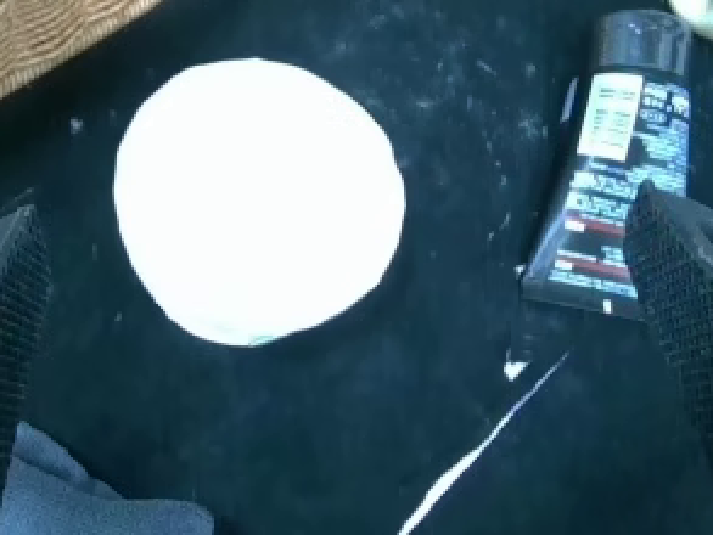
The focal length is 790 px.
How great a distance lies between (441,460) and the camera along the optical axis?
1.001 ft

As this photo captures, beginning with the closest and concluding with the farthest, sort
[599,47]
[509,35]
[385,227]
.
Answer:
1. [385,227]
2. [599,47]
3. [509,35]

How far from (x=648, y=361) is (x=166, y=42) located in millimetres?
244

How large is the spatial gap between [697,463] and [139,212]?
0.806 feet

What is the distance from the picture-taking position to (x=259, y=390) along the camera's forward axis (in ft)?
0.957

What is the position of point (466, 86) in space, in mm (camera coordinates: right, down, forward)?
(49, -83, 363)

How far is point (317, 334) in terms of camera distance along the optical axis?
1.002 feet

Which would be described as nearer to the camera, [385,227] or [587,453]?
[385,227]

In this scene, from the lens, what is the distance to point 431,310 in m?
0.323

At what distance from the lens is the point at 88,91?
0.306 m

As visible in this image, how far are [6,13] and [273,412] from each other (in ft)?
0.552

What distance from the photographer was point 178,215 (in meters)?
0.264

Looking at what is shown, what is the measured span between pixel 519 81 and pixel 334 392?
0.174m

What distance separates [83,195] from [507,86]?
198 mm

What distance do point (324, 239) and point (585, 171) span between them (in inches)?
4.90

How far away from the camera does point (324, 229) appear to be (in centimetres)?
28.0

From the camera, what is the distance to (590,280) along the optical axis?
34.0 cm

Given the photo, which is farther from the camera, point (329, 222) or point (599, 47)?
point (599, 47)

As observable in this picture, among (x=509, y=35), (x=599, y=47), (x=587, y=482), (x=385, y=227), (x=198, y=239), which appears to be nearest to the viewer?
(x=198, y=239)

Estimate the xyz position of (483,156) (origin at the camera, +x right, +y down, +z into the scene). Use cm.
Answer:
(5.5, -4.9, 35.4)

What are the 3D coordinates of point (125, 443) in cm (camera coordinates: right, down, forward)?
(-8.2, 6.2, 27.1)

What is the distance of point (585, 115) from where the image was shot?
1.125 feet
